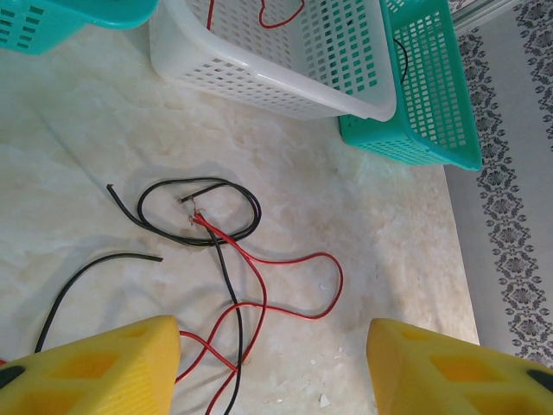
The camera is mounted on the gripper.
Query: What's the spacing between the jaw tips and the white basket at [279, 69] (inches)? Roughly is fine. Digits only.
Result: 8
